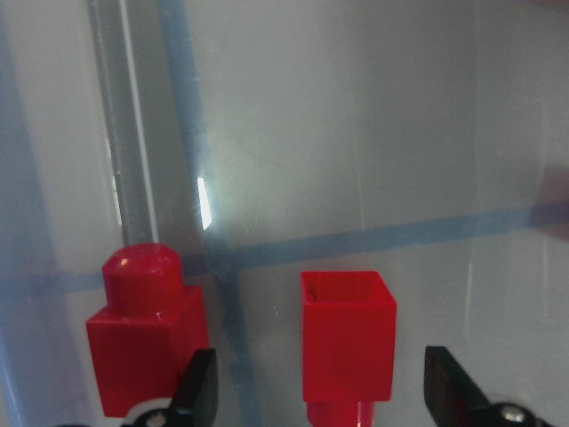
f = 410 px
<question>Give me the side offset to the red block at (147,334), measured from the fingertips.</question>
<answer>59 millimetres to the left</answer>
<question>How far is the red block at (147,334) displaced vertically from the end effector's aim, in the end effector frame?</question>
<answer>20 millimetres up</answer>
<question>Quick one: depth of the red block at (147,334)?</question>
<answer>138 millimetres</answer>
